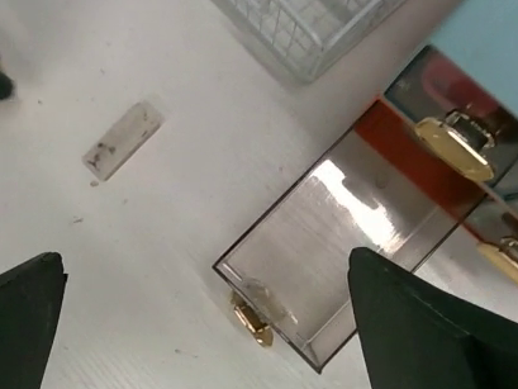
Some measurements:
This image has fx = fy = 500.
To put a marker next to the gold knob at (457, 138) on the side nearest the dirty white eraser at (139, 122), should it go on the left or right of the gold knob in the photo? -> left
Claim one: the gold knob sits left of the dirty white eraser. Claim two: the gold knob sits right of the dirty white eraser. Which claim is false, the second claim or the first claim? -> the first claim
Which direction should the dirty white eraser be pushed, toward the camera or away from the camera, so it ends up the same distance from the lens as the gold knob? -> toward the camera
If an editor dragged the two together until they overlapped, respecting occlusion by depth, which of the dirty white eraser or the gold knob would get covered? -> the dirty white eraser
